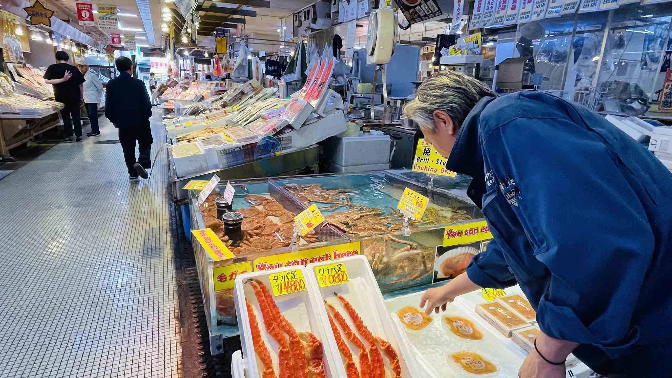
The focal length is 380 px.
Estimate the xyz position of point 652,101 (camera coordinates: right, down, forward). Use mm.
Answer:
(3446, -950, 4090)

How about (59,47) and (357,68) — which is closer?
(357,68)

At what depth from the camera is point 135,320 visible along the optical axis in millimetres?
2479

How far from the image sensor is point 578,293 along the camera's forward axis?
0.80 m

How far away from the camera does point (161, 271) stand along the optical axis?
124 inches

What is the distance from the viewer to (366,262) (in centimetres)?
157

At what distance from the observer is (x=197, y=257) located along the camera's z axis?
248cm

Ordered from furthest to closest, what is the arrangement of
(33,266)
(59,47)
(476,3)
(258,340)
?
(59,47)
(476,3)
(33,266)
(258,340)

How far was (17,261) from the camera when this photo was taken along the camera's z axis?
322 centimetres

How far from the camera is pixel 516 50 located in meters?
5.14

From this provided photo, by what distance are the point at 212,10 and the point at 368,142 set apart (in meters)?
7.60

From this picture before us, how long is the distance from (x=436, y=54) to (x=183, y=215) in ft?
15.9

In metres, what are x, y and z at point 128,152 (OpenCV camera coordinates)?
(-3.14, -0.55, 5.69)

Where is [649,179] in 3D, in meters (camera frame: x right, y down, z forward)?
(0.71, -0.02, 0.85)

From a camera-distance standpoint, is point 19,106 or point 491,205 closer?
point 491,205

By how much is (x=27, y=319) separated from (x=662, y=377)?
10.6ft

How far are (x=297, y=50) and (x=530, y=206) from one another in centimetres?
733

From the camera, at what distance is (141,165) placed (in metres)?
5.98

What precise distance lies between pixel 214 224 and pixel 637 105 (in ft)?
15.3

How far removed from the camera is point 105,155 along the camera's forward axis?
760 centimetres

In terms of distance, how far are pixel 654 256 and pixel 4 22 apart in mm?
12993

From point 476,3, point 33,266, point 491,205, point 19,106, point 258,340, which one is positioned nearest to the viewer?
point 491,205

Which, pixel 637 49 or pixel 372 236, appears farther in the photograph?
pixel 637 49
